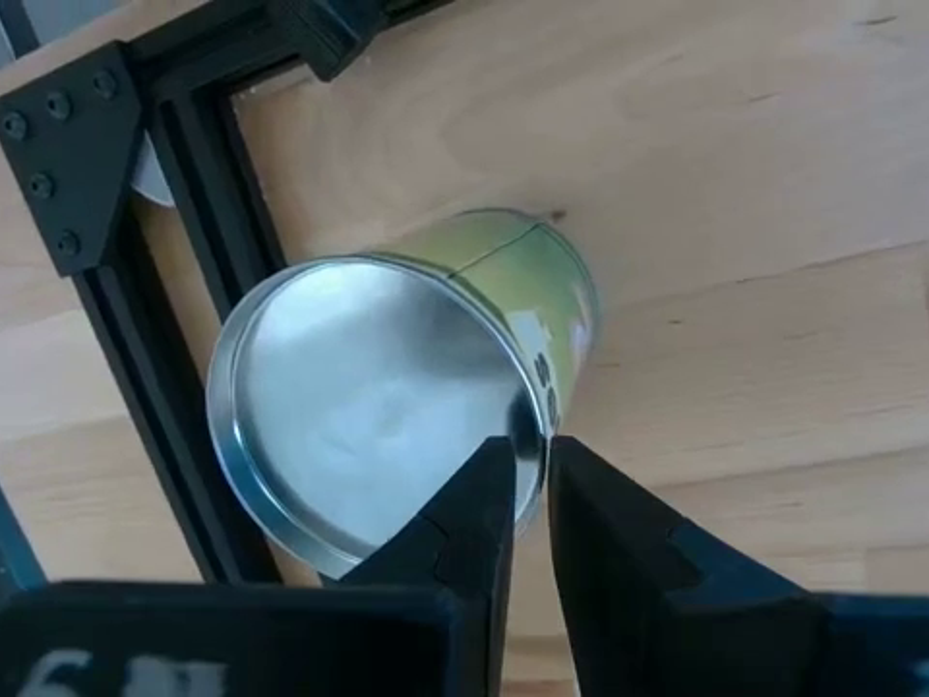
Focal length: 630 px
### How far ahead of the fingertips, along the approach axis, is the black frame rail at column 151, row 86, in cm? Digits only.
11.3

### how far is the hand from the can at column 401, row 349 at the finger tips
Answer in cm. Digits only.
3.2

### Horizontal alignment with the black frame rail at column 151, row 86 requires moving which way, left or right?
left

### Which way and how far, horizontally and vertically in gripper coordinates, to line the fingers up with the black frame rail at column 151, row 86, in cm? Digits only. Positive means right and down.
-10.9, -6.8

